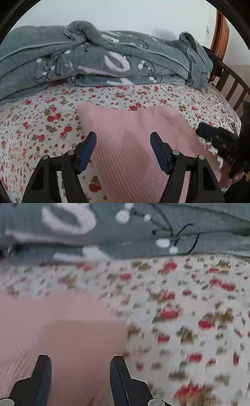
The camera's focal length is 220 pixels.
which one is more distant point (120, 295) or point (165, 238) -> point (165, 238)
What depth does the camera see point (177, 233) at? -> ~35.9 cm
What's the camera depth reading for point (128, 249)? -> ~36.9 cm
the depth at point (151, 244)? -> ~36.5 cm
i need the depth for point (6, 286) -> ~34.5 cm
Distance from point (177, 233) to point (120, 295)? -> ~15.6 cm
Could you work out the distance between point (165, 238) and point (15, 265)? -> ~29.3 cm
